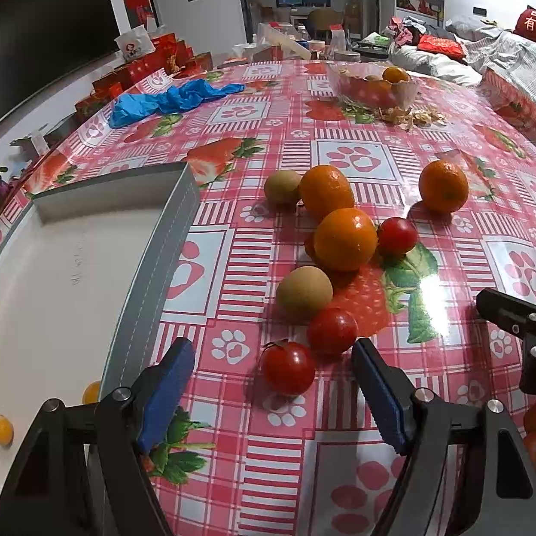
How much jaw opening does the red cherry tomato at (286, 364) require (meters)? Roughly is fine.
About 0.02 m.
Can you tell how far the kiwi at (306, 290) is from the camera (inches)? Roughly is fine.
About 5 in.
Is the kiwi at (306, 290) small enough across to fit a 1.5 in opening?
Yep.
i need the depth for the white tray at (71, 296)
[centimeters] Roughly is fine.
About 15 cm.
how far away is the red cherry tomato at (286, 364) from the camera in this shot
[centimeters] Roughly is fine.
About 10 cm.
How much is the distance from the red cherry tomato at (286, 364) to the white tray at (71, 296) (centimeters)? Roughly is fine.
About 16 cm.
